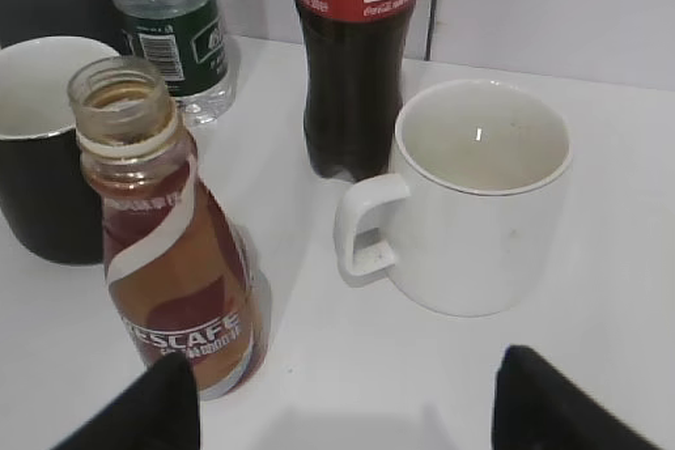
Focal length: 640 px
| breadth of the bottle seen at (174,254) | 4.0cm |
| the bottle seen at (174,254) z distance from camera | 21.2cm |
